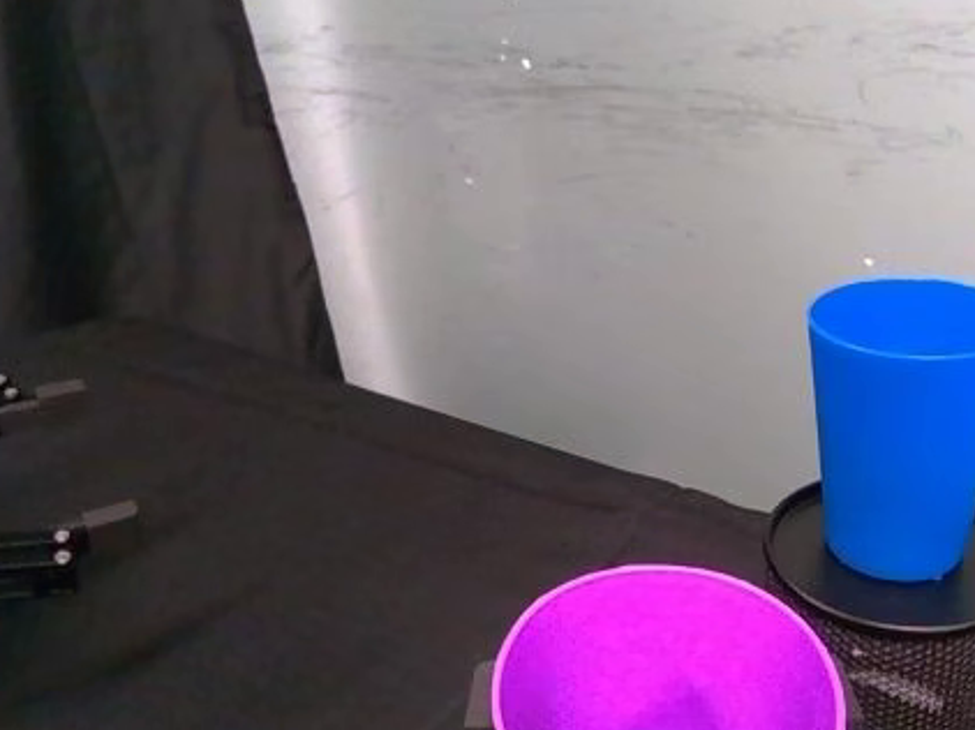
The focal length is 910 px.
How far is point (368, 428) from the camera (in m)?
0.591
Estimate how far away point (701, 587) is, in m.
0.160
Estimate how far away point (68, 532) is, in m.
0.330
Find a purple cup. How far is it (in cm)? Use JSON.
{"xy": [668, 705], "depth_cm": 16.7}
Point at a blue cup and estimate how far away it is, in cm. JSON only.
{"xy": [913, 359], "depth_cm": 24.0}
